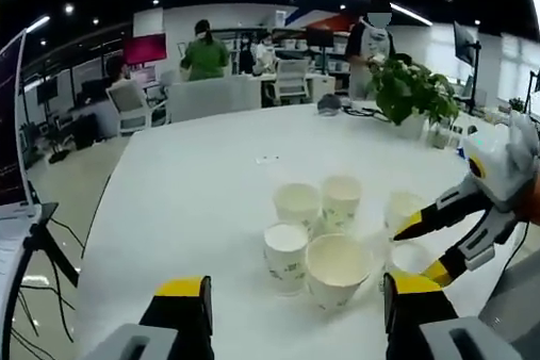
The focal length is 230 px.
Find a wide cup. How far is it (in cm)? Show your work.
Position in the image: (296, 199)
Endpoints: (274, 195), (319, 211)
Apparent size = √((319 − 274)² + (211 − 195)²) = 48 px
Actual size ≈ 7.3 cm
Distance from the camera = focal length × actual size / apparent size = 230 × 7.3 / 48 = 35.0 cm
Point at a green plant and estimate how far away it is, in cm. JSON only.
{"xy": [405, 87], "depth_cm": 71.4}
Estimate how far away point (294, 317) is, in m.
0.248
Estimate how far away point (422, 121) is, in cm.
80.9
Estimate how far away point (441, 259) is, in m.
0.180
